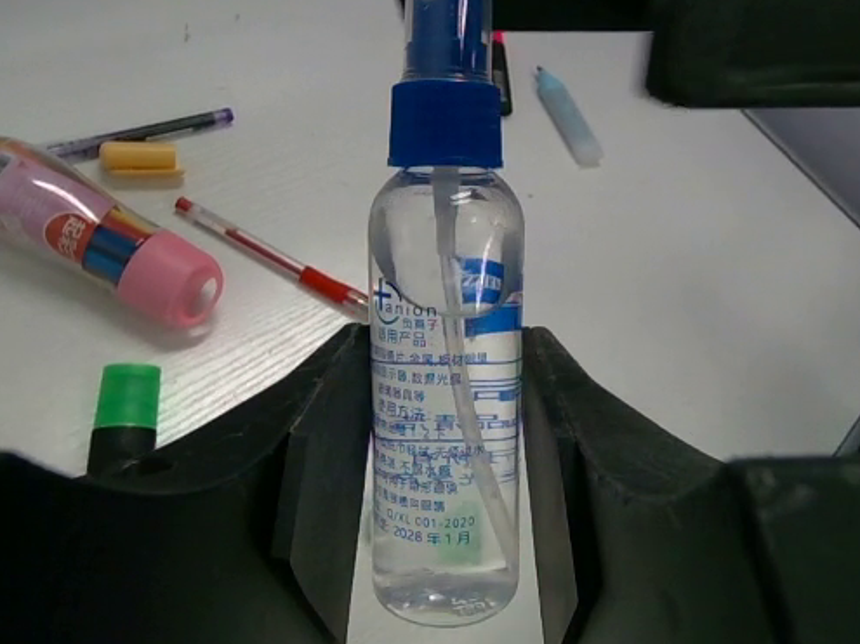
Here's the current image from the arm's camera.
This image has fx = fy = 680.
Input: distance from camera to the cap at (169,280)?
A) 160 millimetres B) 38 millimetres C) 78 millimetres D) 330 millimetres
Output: D)
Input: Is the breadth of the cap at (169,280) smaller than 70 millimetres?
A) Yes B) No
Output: A)
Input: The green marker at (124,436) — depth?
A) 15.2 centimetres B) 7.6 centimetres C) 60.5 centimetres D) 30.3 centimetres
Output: D)
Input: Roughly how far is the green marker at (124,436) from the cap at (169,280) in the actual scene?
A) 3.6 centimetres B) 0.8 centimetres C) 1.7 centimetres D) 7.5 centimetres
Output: D)
